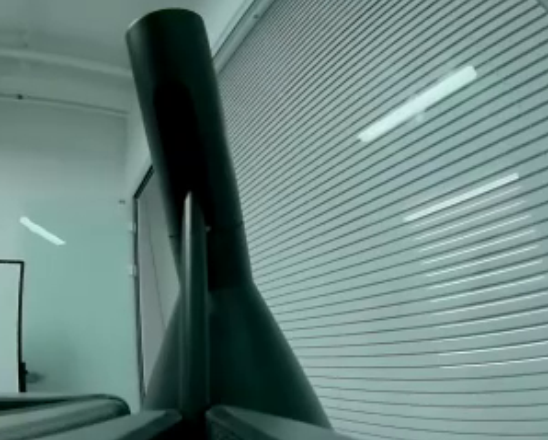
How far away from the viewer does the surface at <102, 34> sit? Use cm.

181.7cm

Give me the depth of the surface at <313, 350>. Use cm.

58.5cm

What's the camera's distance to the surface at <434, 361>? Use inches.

16.2in

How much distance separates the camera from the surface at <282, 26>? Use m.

0.843m

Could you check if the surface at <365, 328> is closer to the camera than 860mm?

yes

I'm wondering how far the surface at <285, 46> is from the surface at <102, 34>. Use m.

1.945m

